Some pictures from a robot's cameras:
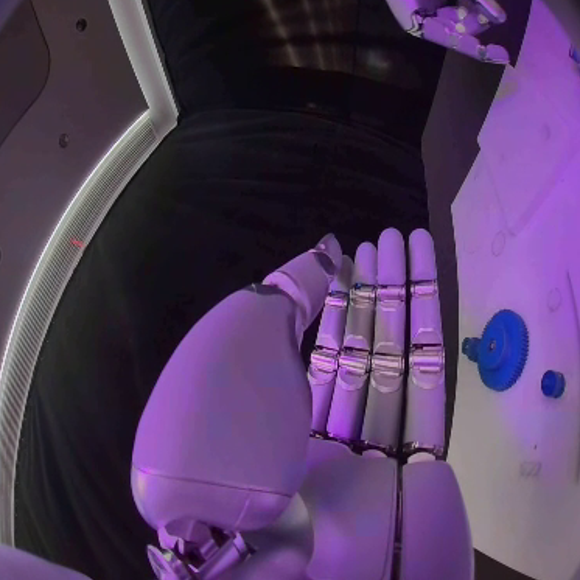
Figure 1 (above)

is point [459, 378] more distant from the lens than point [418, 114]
no
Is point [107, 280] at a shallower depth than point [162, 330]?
no
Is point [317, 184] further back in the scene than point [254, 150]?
no
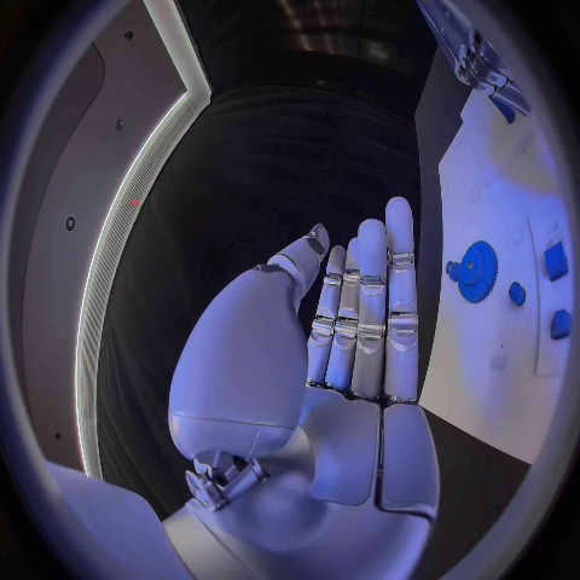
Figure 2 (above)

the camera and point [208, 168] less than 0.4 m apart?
no
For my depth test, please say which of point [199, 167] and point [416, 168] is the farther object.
point [199, 167]
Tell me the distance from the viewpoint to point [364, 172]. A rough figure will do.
roughly 0.62 m
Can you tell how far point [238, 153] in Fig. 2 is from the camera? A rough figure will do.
roughly 0.75 m
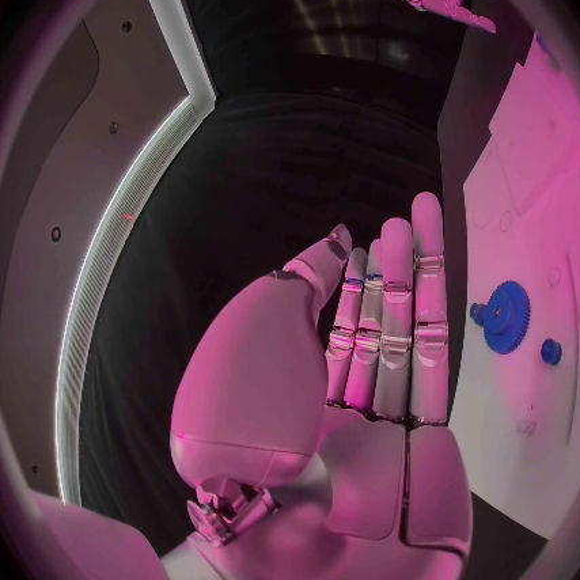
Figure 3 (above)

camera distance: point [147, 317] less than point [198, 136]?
yes
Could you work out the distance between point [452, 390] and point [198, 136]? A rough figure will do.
roughly 1.61 m
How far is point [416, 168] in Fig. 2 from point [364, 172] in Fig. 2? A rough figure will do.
roughly 0.30 m
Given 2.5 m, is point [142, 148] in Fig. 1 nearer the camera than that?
yes
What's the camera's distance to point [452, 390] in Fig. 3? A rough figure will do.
roughly 0.18 m
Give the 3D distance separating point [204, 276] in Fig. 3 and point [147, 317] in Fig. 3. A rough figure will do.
roughly 0.36 m
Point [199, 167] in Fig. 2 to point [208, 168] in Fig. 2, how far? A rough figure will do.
roughly 0.08 m
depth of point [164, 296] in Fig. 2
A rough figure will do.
roughly 0.66 m
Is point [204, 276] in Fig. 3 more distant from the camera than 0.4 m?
yes
